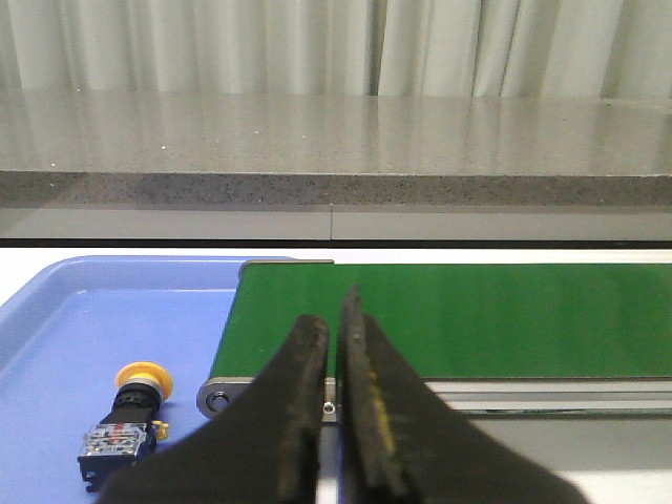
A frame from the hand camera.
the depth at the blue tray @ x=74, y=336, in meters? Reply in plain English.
Along the camera's viewing axis, the blue tray @ x=74, y=336 is 0.454m out.
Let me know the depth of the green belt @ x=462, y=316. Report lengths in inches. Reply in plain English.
The distance between the lens and the green belt @ x=462, y=316 is 14.4in.
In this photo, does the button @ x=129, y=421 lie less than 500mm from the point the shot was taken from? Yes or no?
Yes.
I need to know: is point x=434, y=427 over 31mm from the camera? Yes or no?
Yes.
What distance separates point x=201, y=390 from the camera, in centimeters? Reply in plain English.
Seen from the camera, point x=201, y=390 lies at a depth of 30.0cm.
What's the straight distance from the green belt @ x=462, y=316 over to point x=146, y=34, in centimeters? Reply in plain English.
In the real scene, the green belt @ x=462, y=316 and point x=146, y=34 are separated by 100.9cm, point to point.
